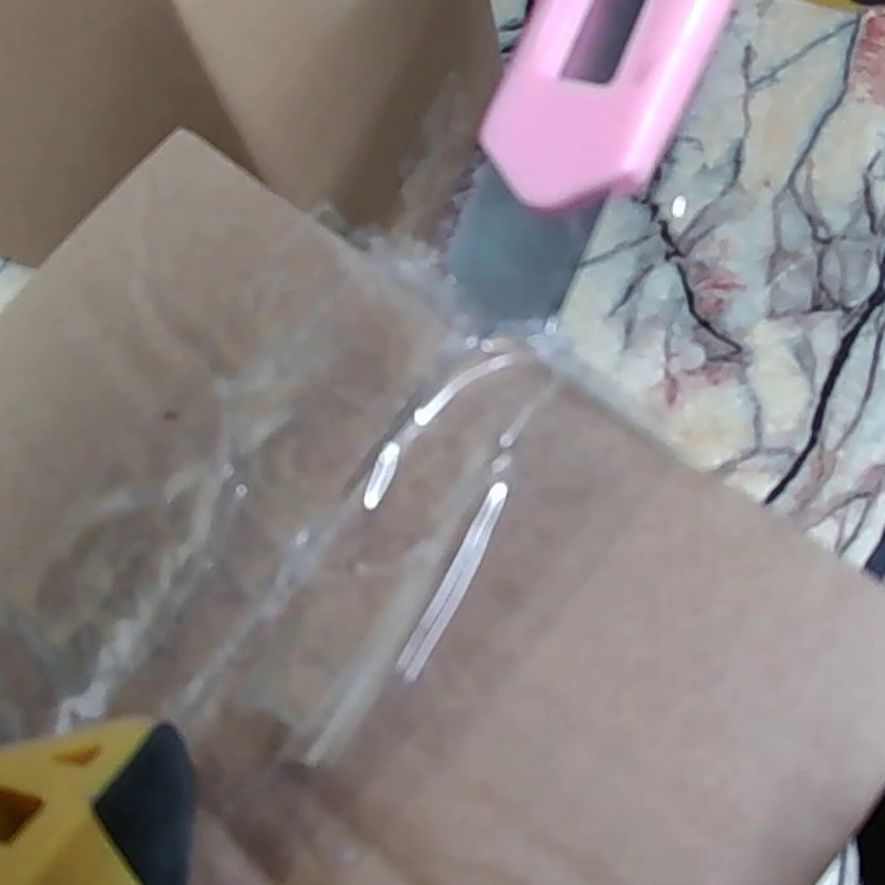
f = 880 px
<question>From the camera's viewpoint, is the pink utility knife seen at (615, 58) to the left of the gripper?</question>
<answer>No.</answer>
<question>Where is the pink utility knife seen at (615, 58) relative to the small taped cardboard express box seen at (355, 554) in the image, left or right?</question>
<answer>right</answer>
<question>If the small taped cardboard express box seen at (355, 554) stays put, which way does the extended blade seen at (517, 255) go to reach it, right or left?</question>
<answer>left</answer>
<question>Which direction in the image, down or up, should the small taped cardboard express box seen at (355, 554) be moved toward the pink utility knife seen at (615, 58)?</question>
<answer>up</answer>
